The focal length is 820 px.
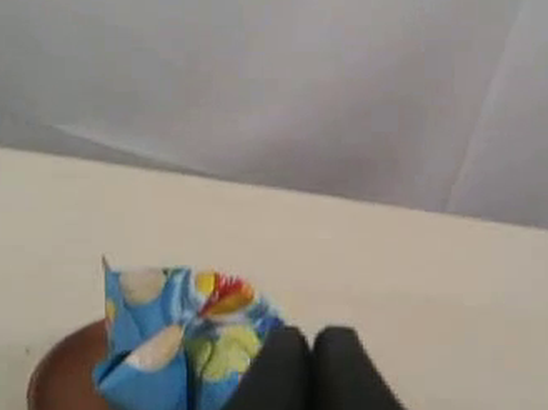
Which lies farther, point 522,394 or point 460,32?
point 460,32

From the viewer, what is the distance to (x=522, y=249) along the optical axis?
68.5 centimetres

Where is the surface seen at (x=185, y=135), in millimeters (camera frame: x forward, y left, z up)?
(951, 102, 80)

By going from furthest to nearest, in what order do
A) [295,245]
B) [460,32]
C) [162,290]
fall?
[460,32] → [295,245] → [162,290]

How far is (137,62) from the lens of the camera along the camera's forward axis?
92.5cm

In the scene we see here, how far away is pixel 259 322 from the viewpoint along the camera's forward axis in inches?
16.21

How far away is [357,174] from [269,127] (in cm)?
11.3

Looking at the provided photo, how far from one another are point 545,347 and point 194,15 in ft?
1.72

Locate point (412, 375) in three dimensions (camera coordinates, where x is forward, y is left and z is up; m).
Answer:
(0.500, -0.084, -0.103)

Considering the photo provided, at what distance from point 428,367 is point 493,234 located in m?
0.23

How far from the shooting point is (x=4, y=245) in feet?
1.91

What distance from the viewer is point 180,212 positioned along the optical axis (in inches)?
26.08

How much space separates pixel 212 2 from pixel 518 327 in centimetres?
49.1

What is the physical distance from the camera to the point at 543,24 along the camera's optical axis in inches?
32.05

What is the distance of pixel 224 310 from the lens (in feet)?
1.35

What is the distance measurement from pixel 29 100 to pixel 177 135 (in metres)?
0.18

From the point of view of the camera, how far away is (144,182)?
706 millimetres

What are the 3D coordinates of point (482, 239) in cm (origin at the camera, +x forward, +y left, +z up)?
(69.1, -17.6, -2.9)

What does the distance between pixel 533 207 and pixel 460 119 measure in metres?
0.13

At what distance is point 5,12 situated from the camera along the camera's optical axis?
3.058 ft

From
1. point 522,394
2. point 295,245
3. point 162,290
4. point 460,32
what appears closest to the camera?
point 162,290

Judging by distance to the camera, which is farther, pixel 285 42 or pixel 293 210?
pixel 285 42

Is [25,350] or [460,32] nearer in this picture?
[25,350]
